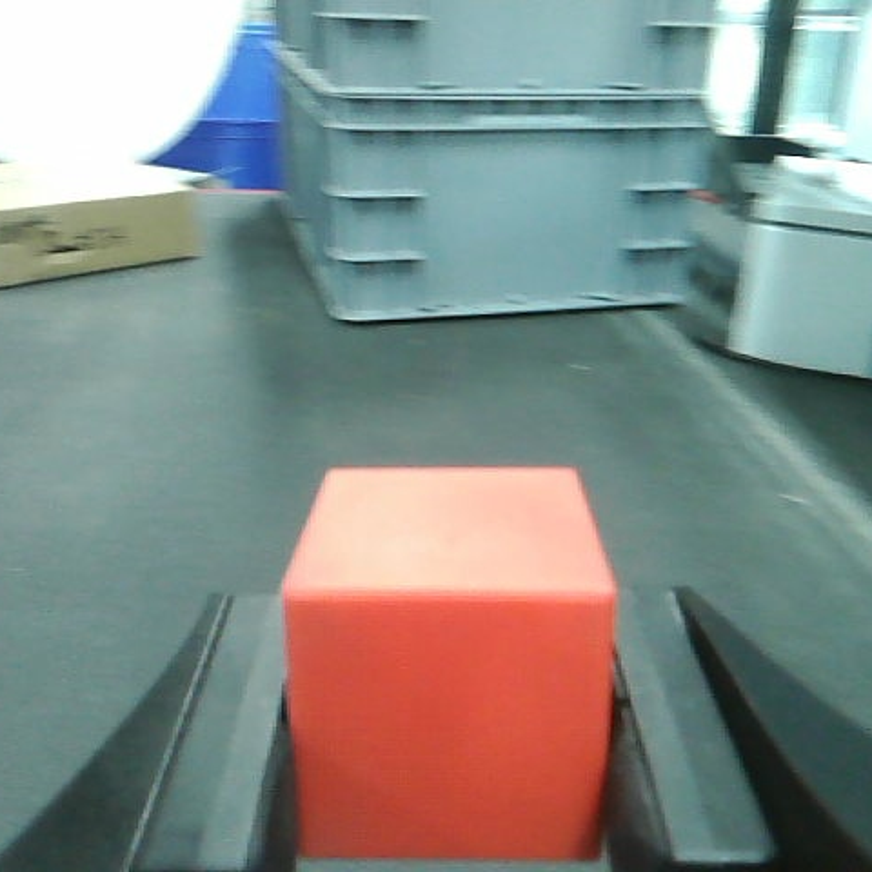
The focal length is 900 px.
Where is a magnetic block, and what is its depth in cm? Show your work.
Location: (449, 594)
Opposite edges: (287, 663), (611, 663)
Span in the image = 611 − 287 = 324 px
Actual span ≈ 3.2 cm
Distance from the camera = focal length × actual span ÷ span in the image = 900 × 3.2 ÷ 324 = 8.9 cm
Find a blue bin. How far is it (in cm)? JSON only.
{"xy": [231, 144], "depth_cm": 171.1}
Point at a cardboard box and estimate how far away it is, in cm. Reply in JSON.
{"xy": [6, 222], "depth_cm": 99.1}
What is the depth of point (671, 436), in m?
0.751
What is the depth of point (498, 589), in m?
0.088
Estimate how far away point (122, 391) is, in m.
0.794
